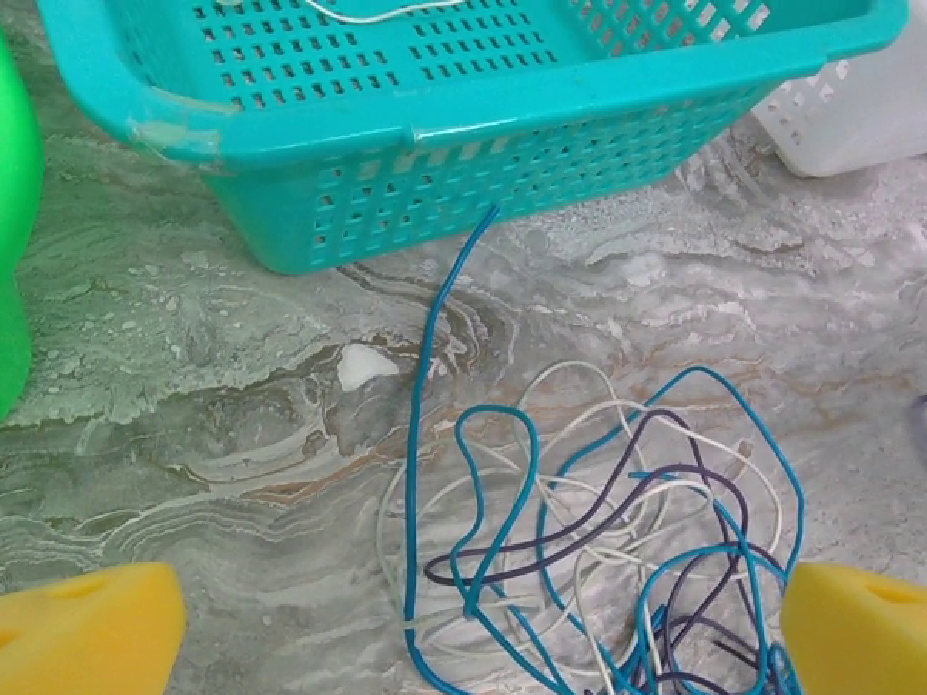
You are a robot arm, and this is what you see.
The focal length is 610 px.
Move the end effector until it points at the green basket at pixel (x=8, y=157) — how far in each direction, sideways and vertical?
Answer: left 9.3cm and up 5.9cm
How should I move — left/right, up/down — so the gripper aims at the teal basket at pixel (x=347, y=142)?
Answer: left 2.9cm and up 6.0cm
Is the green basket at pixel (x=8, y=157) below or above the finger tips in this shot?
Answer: above
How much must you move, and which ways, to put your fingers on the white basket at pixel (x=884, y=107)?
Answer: right 17.2cm, up 6.3cm and forward 21.1cm
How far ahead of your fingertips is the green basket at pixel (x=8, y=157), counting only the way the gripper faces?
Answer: 5.5cm
